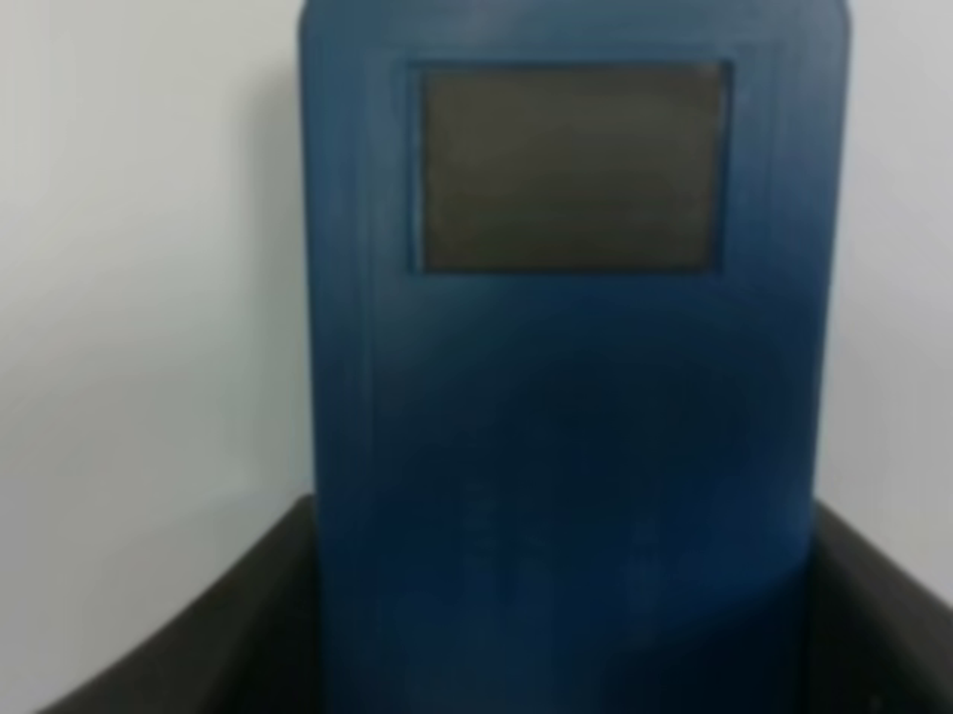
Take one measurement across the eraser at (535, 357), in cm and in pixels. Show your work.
True span ≈ 5.2 cm
Edge pixels: (311, 357), (822, 357)
Span in pixels = 822 − 311 = 511 px
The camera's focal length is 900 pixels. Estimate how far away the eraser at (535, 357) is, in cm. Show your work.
Distance = focal length × true span / span in pixels = 900 × 5.2 / 511 = 9.2 cm
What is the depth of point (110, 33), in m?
0.12
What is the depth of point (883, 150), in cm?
12.3
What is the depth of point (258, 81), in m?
0.12
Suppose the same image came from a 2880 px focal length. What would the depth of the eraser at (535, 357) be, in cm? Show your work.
Distance = focal length × true span / span in pixels = 2880 × 5.2 / 511 = 29.3 cm
